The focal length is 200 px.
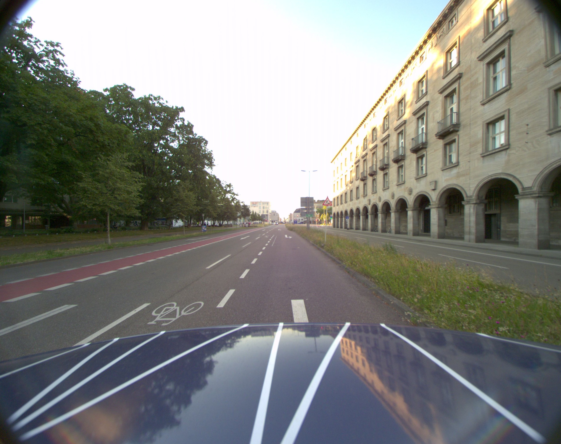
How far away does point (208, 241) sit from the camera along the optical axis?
1809 cm

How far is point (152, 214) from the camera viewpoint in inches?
1076

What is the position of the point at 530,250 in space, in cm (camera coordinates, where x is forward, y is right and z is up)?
(1166, 1471, -156)

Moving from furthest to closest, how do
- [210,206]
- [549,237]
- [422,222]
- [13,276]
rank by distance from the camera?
[210,206] → [422,222] → [549,237] → [13,276]

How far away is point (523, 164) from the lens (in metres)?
12.0

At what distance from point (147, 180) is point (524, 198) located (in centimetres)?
3151

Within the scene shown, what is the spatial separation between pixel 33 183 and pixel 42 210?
50422 mm

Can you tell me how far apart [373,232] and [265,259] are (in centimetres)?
2729

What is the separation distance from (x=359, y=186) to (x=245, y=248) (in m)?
32.2

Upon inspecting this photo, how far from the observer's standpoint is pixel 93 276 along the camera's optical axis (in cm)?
669

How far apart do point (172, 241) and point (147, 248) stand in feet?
14.6

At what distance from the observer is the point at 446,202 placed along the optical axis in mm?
21908

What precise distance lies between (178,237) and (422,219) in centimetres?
3065

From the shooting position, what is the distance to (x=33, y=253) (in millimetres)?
11187

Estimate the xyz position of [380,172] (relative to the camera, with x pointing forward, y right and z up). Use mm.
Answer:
(29979, 15033, 7850)

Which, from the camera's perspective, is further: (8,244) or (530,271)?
(8,244)

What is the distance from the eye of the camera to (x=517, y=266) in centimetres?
809

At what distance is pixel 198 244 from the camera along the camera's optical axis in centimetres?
1653

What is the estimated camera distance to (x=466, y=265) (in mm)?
7910

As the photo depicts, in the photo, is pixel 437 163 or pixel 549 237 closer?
pixel 549 237

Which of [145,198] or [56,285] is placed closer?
[56,285]

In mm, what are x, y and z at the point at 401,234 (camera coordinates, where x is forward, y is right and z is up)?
(26374, 16079, -1311)

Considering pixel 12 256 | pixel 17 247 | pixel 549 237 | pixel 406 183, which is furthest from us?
pixel 406 183
